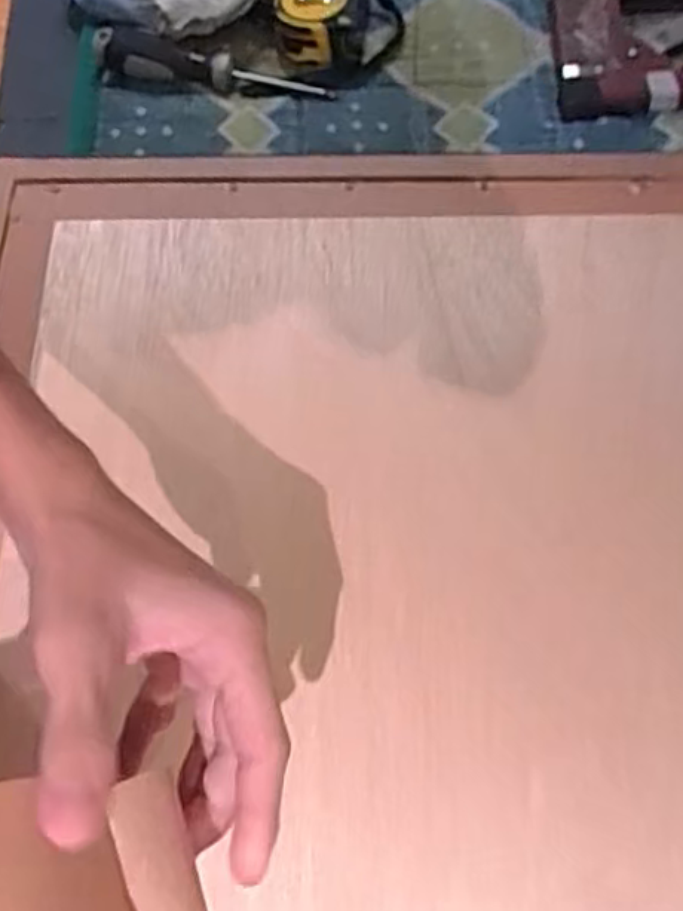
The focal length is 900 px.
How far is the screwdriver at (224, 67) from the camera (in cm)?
63.3
